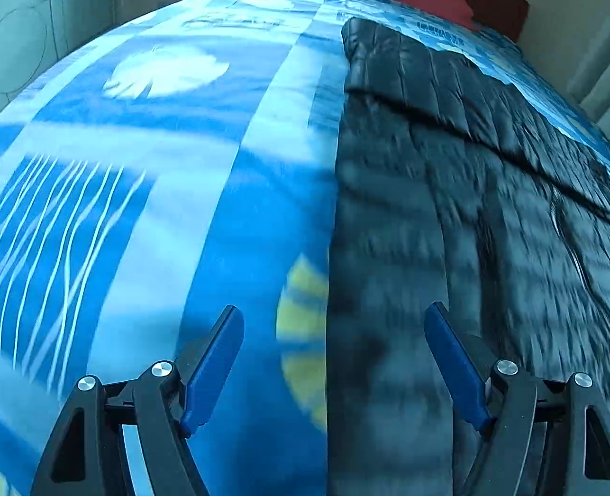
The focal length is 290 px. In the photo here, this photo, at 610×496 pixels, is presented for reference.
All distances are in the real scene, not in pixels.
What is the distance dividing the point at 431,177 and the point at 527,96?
65.0cm

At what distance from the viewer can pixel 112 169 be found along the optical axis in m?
0.167

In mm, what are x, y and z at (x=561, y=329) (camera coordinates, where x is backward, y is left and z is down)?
(-144, -185, 64)

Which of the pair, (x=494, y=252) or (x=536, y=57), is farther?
(x=536, y=57)

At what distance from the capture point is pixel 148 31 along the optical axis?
313 mm

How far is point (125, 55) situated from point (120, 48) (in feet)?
0.135

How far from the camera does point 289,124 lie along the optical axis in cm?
21.7

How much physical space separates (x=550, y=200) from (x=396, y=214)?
0.215 metres

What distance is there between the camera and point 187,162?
181 mm

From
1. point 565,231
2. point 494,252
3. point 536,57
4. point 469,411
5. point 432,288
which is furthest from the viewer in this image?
point 536,57

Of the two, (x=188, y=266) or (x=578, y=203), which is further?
(x=578, y=203)

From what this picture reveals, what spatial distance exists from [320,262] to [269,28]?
1.304ft

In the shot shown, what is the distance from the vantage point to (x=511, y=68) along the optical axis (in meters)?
0.650

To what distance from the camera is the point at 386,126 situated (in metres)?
0.209

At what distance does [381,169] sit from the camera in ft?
0.607

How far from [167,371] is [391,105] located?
0.243 m

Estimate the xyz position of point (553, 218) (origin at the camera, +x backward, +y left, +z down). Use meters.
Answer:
(-0.212, -0.247, -0.027)

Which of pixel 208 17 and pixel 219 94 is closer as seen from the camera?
pixel 219 94

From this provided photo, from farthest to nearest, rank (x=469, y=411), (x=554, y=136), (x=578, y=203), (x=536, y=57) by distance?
1. (x=536, y=57)
2. (x=554, y=136)
3. (x=578, y=203)
4. (x=469, y=411)

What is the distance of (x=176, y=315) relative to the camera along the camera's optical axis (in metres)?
0.133

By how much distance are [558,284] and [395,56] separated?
278mm

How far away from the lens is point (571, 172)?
0.263 meters

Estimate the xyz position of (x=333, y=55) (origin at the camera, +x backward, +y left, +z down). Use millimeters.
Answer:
(-310, -31, -244)
